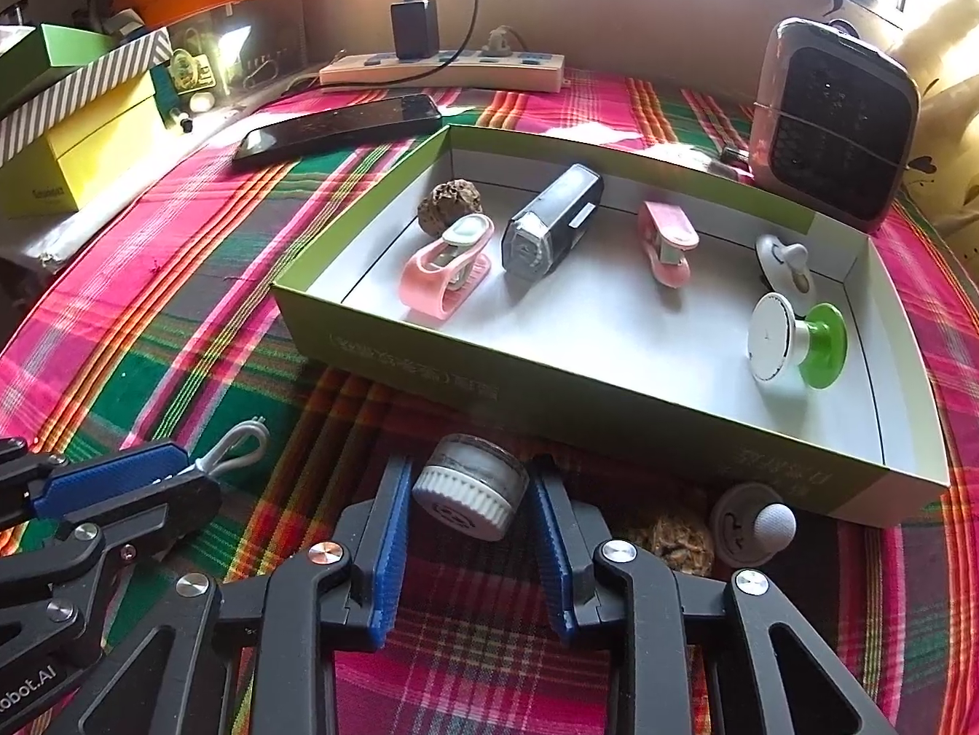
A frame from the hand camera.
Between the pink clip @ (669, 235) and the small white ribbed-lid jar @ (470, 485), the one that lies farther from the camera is the pink clip.
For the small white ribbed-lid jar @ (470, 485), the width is 2.5 cm.
